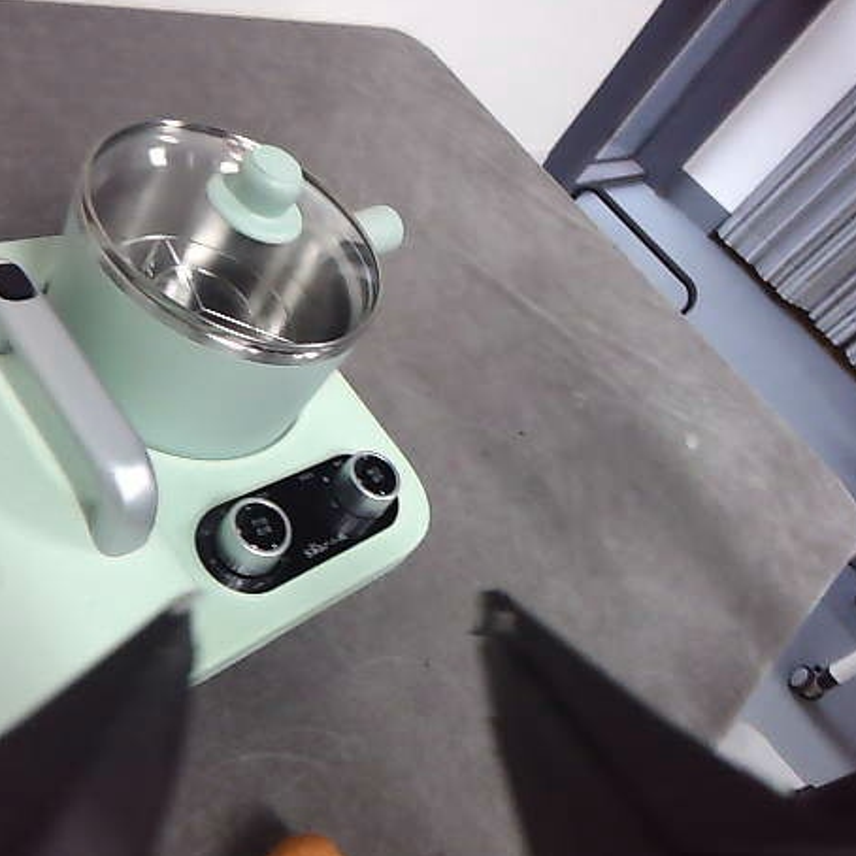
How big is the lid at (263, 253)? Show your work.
Actual span ≈ 15.5 cm
Endpoints: (80, 189), (377, 293)
Span in the image = √((377 - 80)² + (293 - 189)²) = 315 px
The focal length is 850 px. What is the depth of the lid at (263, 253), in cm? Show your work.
Depth = focal length × actual span / span in the image = 850 × 15.5 / 315 = 41.8 cm
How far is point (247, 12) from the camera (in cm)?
90.3
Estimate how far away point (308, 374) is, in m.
0.415
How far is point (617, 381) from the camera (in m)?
0.799
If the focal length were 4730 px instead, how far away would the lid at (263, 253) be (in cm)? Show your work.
Depth = focal length × actual span / span in the image = 4730 × 15.5 / 315 = 232.7 cm
